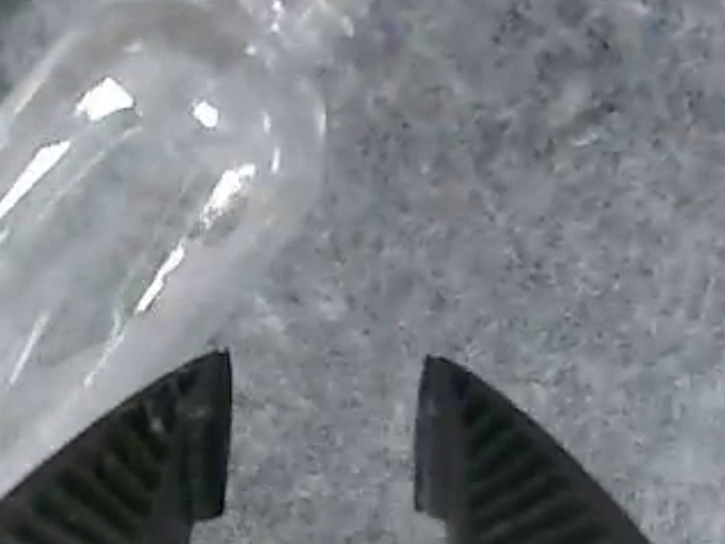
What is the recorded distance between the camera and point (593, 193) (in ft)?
0.584

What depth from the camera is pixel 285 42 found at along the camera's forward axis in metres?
0.164

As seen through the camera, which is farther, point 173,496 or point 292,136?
point 292,136

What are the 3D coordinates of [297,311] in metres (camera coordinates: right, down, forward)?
(-0.011, 0.007, 0.175)

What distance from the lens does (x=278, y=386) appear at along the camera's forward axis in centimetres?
17.8

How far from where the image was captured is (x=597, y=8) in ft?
0.559

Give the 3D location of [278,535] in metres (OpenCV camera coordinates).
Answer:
(-0.015, 0.046, 0.184)

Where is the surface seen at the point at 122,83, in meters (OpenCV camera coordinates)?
(-0.038, -0.030, 0.161)

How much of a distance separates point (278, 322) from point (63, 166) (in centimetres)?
4.3

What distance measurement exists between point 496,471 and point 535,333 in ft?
0.244

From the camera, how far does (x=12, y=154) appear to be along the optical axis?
0.162m

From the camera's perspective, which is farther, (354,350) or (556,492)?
(354,350)

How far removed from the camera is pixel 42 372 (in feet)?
0.559

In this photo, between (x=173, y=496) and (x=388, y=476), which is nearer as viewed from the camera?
(x=173, y=496)

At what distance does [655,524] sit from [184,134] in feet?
0.367

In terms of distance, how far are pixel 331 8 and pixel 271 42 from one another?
0.011 m

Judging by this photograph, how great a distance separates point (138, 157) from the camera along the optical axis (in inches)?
6.48

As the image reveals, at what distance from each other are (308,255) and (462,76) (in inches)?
1.54

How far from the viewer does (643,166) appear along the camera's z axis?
0.178 metres

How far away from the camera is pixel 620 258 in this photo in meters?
0.182

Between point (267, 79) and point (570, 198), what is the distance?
5.6 cm
